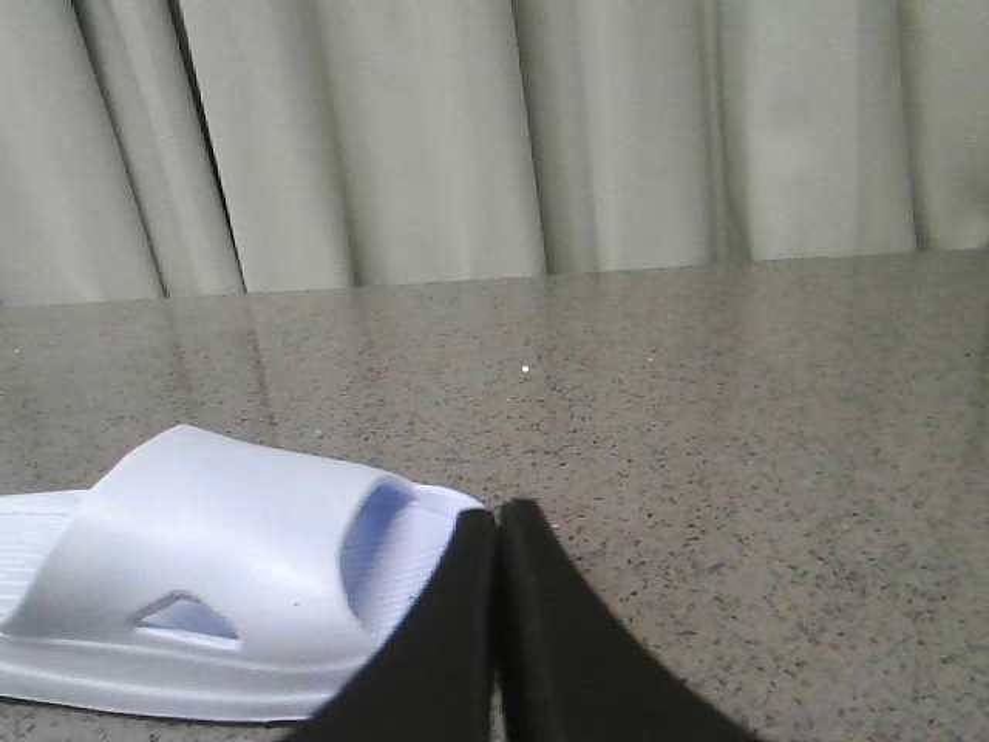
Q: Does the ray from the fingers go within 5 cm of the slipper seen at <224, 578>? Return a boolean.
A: False
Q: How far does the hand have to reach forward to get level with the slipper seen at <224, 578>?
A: 7.8 cm.
